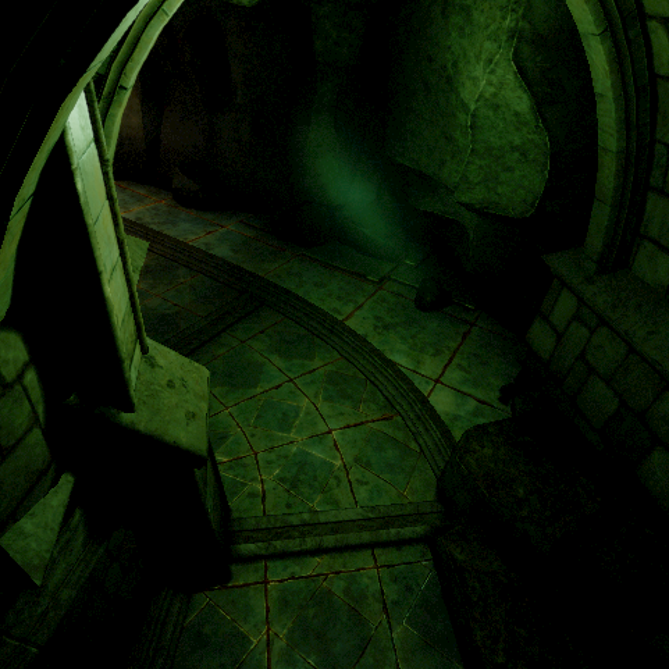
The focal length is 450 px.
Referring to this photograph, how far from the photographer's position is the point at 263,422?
6370mm

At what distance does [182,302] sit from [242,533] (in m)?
4.90

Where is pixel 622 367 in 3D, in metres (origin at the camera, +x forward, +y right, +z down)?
(5.52, 3.74, 0.43)

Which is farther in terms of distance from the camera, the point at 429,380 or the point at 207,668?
the point at 429,380

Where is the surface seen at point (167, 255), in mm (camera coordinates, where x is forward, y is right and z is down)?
(9825, -3516, -1666)

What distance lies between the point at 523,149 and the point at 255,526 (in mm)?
5721

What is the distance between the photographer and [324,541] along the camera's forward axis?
4925mm

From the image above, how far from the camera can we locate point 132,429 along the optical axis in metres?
2.96

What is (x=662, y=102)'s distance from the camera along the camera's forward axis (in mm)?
4445

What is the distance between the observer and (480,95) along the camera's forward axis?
540 centimetres

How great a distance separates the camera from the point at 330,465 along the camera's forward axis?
5.87m

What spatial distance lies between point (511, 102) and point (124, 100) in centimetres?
409

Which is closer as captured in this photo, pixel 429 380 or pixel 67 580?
pixel 67 580

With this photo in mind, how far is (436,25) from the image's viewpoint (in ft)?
19.8

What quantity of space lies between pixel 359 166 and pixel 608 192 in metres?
5.68

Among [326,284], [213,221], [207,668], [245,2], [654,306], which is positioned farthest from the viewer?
[213,221]

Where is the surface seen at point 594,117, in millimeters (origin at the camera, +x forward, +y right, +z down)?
(5164, 3058, -2538)

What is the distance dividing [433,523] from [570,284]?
3825 mm

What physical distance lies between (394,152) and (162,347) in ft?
20.4

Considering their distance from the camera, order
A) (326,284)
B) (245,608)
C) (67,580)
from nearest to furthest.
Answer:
1. (67,580)
2. (245,608)
3. (326,284)

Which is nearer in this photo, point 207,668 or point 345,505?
point 207,668

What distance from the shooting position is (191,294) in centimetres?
882

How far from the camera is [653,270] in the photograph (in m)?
5.32
